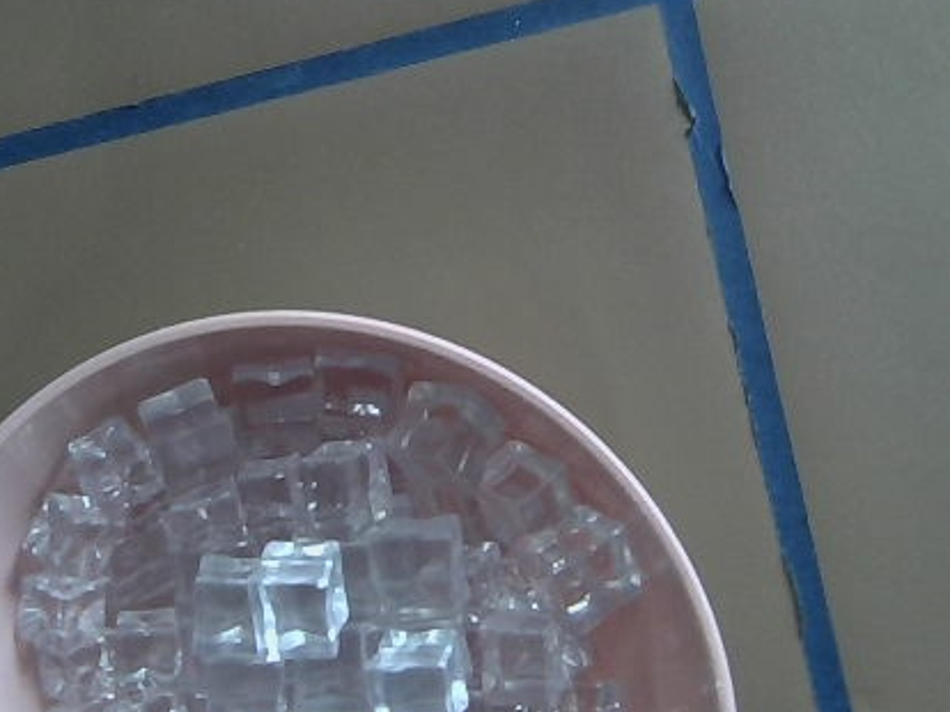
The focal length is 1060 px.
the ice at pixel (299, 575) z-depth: 28.7cm
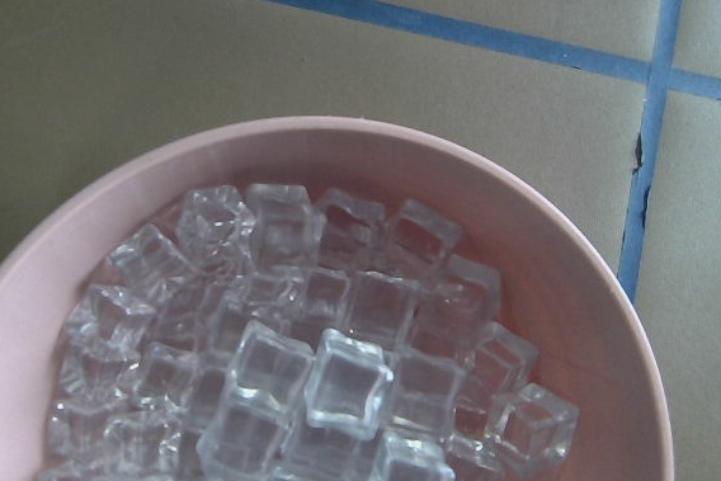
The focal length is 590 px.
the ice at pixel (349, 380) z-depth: 19.0cm
